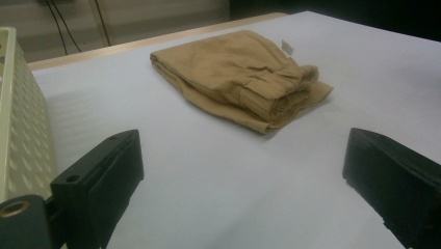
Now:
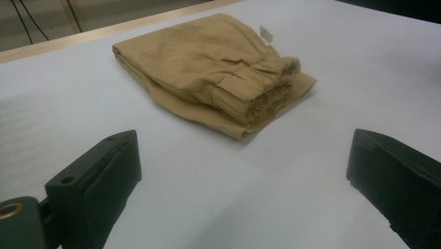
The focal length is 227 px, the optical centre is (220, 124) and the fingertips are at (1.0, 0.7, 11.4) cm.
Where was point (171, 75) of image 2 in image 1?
[203, 78]
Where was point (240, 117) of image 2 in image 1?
[264, 114]
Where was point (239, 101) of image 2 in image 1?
[264, 99]
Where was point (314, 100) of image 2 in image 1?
[331, 105]
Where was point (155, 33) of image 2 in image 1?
[187, 45]
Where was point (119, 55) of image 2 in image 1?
[155, 62]
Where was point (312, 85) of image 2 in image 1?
[329, 92]
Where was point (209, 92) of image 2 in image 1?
[237, 93]
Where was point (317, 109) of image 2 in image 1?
[333, 113]
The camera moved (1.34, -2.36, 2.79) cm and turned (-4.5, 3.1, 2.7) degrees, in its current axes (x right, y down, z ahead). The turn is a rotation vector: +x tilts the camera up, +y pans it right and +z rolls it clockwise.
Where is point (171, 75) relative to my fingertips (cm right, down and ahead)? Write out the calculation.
In image 1: (203, 78)
Lens distortion: small
Corrected for the turn = (203, 78) rotated by (4.5, -3.1, -2.7) degrees = (188, 60)
Disparity in x = 188 - 171 = 17 px
Pixels from centre = 188 - 220 = -32 px
Depth = (focal length * move right - pixels from centre * move ahead) / disparity = (227 * 1.34 - (-32) * 2.79) / 17 = (304.18 - (-89.28)) / 17 = 393.46 / 17 = 23.1 cm
Right of the camera = (x - centre x) * depth / focal length = (171 - 220) * 23.1 / 227 = -5.0 cm
Down from the camera = (y - centre y) * depth / focal length = (75 - 124) * 23.1 / 227 = -5.0 cm
Offset = (right, down, depth) - fingertips = (-5.0, -5.0, 23.1) - (1.0, 0.7, 11.4) = (-6.0, -5.7, 11.7) cm
Between the fingers? no
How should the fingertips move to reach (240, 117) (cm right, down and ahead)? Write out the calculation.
In image 1: (264, 114)
Lens distortion: small
Corrected for the turn = (264, 114) rotated by (4.5, -3.1, -2.7) degrees = (251, 94)
Disparity in y = 94 - 117 = -23 px
Pixels from centre = 94 - 124 = -30 px
Depth = (focal length * move down - pixels from centre * move ahead) / disparity = (227 * (-2.36) - (-30) * 2.79) / (-23) = (-535.72 - (-83.7)) / (-23) = -452.02 / (-23) = 19.7 cm
Right of the camera = (x - centre x) * depth / focal length = (240 - 220) * 19.7 / 227 = 1.7 cm
Down from the camera = (y - centre y) * depth / focal length = (117 - 124) * 19.7 / 227 = -0.6 cm
Offset = (right, down, depth) - fingertips = (1.7, -0.6, 19.7) - (1.0, 0.7, 11.4) = (0.7, -1.3, 8.3) cm
Between the fingers? no
